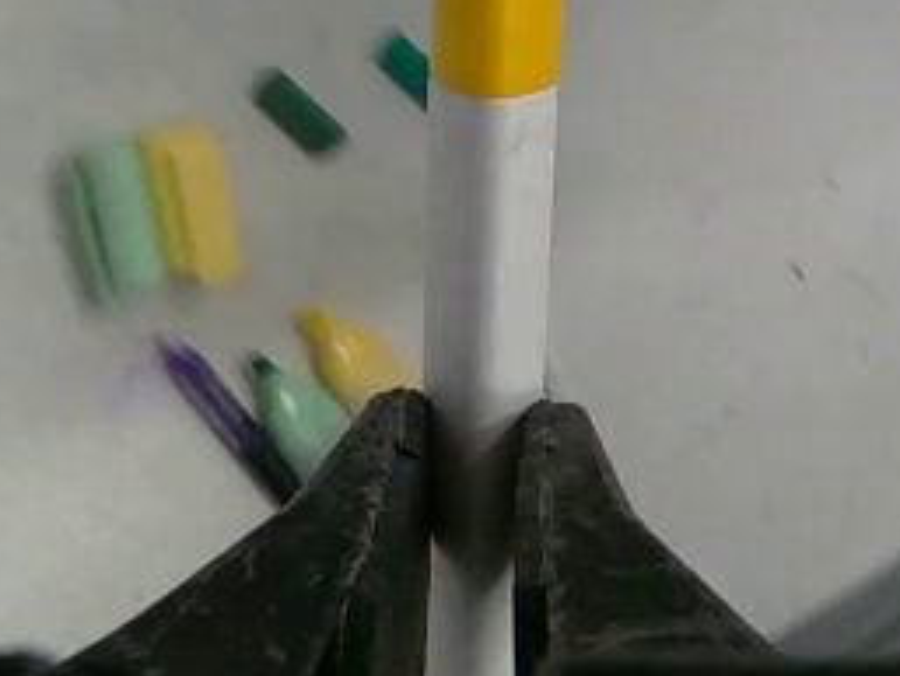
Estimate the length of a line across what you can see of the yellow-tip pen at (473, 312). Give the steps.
Physical size ≈ 1.2 cm
Endpoints: (425, 311), (544, 314)
Size in pixels = √((544 - 425)² + (314 - 311)²) = 119 px
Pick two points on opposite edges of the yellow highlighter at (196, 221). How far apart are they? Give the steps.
Physical size ≈ 4.6 cm
Endpoints: (176, 126), (211, 287)
Size in pixels = √((211 - 176)² + (287 - 126)²) = 165 px
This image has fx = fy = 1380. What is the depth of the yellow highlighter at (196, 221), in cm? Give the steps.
Distance = focal length × physical size / size in pixels = 1380 × 4.6 / 165 = 38.5 cm
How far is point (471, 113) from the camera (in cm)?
13.0
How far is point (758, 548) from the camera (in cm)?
58.8
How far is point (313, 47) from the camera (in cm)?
43.0
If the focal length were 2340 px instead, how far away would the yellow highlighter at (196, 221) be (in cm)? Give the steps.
Distance = focal length × physical size / size in pixels = 2340 × 4.6 / 165 = 65.2 cm
